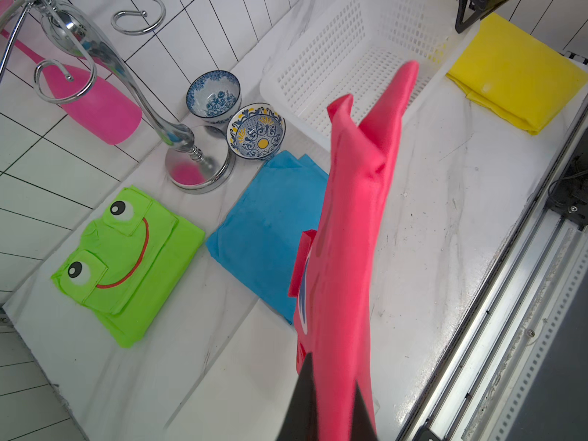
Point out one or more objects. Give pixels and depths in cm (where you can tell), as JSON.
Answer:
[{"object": "white perforated basket", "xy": [274, 87], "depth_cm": 47.6}, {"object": "cloth", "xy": [350, 248]}]

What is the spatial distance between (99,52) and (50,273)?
439mm

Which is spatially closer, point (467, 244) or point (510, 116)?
point (467, 244)

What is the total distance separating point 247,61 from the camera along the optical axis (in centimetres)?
61.6

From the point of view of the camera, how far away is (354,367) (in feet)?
0.218

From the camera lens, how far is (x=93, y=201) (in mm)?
573

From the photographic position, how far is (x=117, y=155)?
0.561m

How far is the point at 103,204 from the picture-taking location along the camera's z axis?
0.562 m

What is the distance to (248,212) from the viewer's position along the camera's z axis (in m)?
0.483

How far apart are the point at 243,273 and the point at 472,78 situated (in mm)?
591

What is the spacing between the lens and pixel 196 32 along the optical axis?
55.3 centimetres

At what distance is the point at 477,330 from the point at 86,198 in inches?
30.59

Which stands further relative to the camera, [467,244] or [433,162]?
[433,162]

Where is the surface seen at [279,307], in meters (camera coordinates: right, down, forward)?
(-0.022, 0.138, 0.421)

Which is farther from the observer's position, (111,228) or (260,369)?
(111,228)

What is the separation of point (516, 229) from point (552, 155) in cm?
16.4

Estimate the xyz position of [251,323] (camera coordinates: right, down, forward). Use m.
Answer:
(-0.070, 0.168, 0.440)

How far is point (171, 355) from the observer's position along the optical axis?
0.452 meters
